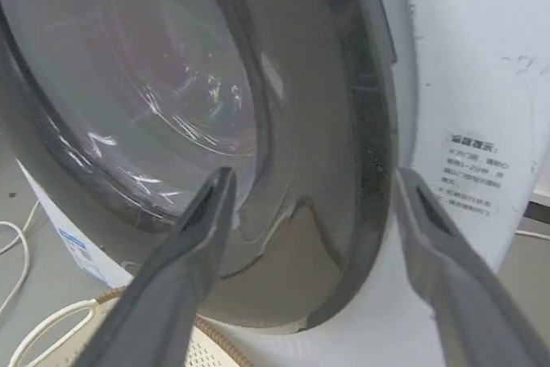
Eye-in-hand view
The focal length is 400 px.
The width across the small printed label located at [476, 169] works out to 3.1 centimeters.
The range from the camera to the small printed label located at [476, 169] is 20.6 centimeters.
